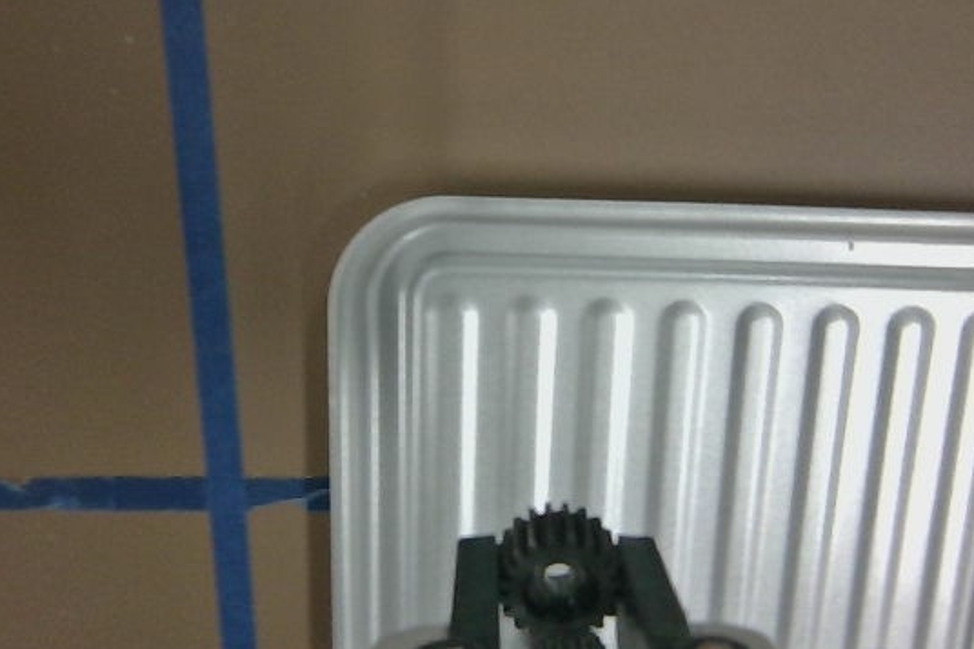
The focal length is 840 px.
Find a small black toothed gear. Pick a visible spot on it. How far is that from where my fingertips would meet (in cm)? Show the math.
Where the fingertips would meet: at (558, 597), depth ≈ 16.0 cm
Small black toothed gear: at (556, 555), depth ≈ 15.1 cm
Ahead = object depth − fingertip depth = 15.1 − 16.0 = -0.9 cm
Right of the fingertips ≈ -0.1 cm
Down from the fingertips ≈ -1.1 cm
Total distance = √(ahead² + right² + down²) = √((-0.9)² + (-0.1)² + (-1.1)²) = 1.4 cm
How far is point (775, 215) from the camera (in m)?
0.207
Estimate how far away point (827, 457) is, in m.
0.228
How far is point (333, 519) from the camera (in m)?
0.225
